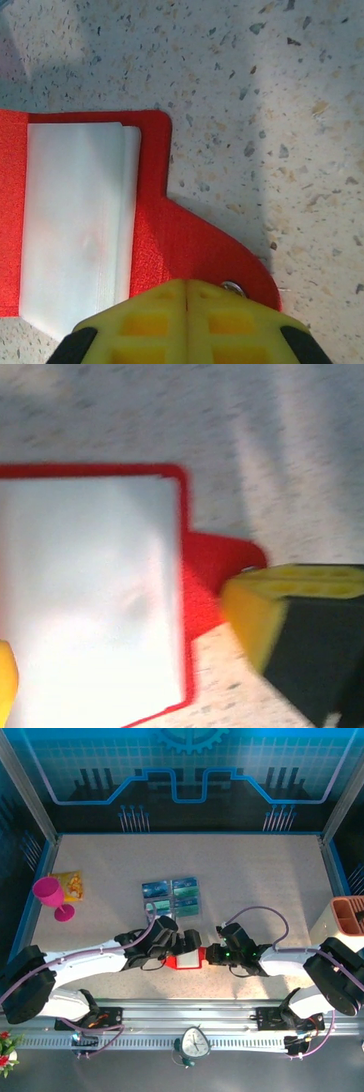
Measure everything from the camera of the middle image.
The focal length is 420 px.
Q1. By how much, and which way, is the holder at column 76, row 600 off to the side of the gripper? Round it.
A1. 5 cm left.

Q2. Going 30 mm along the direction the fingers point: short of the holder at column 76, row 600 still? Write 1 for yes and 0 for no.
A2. 1

